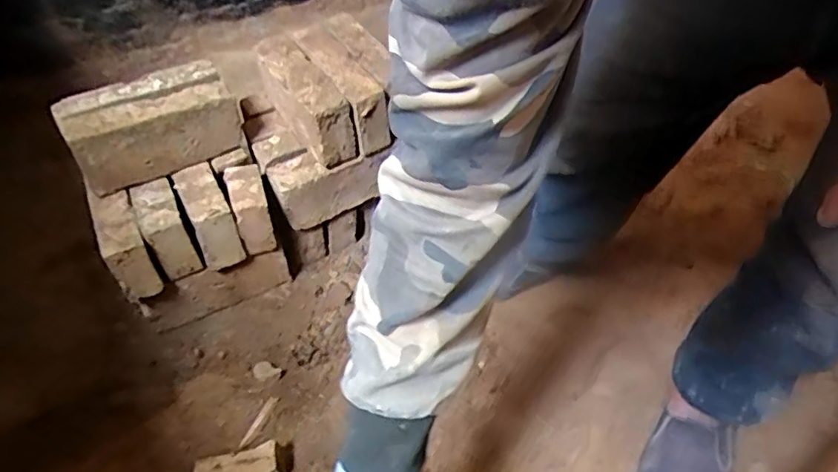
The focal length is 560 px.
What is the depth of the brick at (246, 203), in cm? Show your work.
Endpoints: (238, 166), (262, 253)
Actual size ≈ 14.5 cm
Size in the image = √((262 − 238)² + (253 − 166)²) = 90 px
Distance = focal length × actual size ÷ size in the image = 560 × 14.5 ÷ 90 = 90.2 cm
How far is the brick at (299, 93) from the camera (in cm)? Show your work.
Endpoints: (260, 41), (354, 158)
Actual size ≈ 24.1 cm
Size in the image = √((354 − 260)² + (158 − 41)²) = 150 px
Distance = focal length × actual size ÷ size in the image = 560 × 24.1 ÷ 150 = 90.0 cm
